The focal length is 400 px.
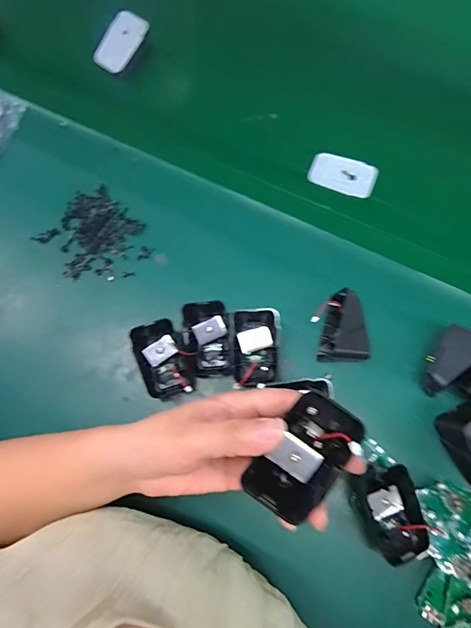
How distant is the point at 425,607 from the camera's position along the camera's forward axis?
12.86 inches

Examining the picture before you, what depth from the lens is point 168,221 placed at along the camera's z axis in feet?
1.448

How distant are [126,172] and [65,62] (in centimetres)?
102.2

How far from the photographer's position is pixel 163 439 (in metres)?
0.235

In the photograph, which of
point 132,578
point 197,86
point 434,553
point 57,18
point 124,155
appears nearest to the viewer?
point 132,578

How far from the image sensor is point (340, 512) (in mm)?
359

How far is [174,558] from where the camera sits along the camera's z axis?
0.796ft

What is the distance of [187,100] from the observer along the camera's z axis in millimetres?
1497

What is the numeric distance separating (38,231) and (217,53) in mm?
1251

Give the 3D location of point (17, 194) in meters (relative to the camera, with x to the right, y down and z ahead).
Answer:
(-0.253, -0.138, 0.462)

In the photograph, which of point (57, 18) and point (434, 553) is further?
point (57, 18)

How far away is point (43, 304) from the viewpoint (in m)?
0.429

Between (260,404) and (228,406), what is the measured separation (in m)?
0.020

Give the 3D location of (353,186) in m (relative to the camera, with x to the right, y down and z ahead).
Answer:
(0.133, -0.144, 0.450)

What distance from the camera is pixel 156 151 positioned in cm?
155.9

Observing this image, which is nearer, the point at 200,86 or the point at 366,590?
the point at 366,590

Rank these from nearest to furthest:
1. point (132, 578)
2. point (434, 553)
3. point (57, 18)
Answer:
point (132, 578), point (434, 553), point (57, 18)

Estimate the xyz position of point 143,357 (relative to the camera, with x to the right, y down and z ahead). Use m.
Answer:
(-0.088, 0.041, 0.381)

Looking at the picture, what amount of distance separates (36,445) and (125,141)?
1.413m

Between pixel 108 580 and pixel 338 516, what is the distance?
0.721 feet

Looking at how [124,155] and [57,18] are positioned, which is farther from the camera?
[57,18]

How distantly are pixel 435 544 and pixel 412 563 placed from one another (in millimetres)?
25

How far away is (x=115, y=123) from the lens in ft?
4.691
